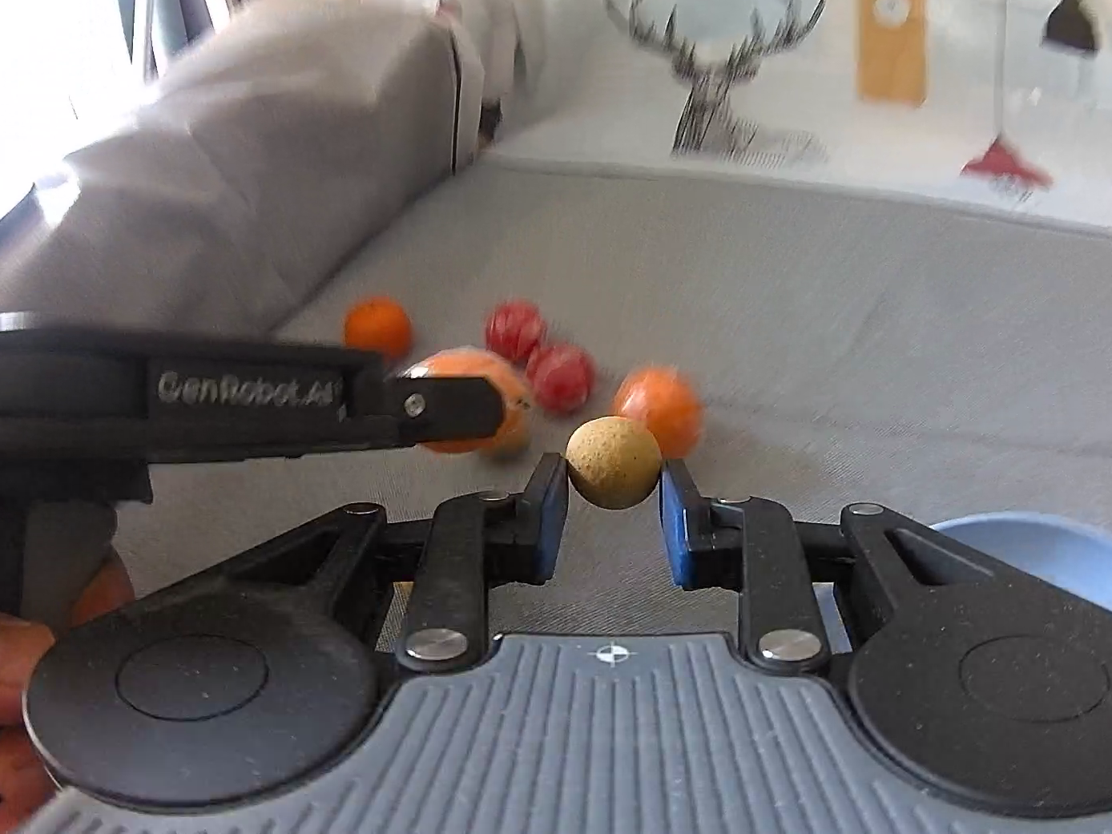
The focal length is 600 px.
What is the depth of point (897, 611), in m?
0.060
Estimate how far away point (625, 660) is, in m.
0.055
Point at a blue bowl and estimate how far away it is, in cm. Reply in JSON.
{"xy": [1085, 561], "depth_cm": 16.1}
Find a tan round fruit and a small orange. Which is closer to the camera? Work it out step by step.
Tan round fruit: pixel (613, 456), depth ≈ 13.9 cm
Small orange: pixel (658, 398), depth ≈ 23.8 cm
Compare the depths: 13.9 < 23.8
Answer: tan round fruit
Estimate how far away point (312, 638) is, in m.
0.053
